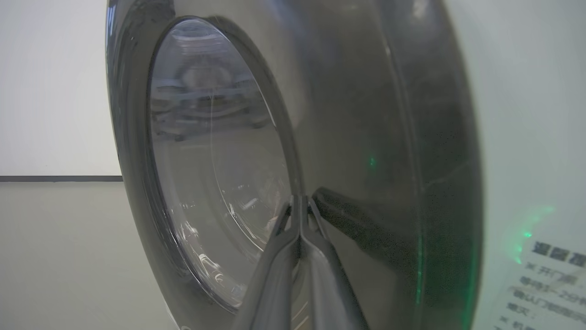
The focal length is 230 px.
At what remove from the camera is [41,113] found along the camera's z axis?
3.030ft
